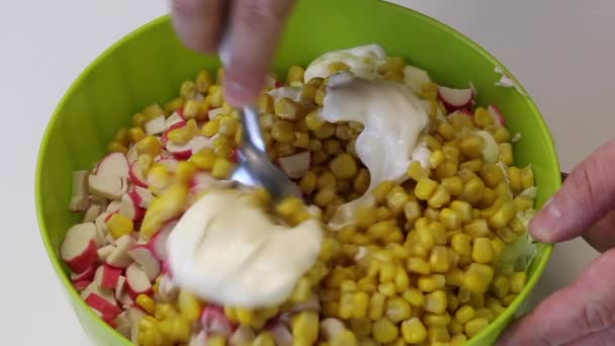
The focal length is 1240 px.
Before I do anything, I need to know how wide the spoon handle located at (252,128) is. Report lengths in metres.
0.008
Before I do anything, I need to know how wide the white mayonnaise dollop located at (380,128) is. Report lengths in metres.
0.050
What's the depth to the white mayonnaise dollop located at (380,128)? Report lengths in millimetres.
595
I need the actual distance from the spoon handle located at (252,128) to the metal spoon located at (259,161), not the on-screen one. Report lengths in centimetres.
1.6
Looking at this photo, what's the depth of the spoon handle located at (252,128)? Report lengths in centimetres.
58.6
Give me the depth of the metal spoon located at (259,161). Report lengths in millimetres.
589
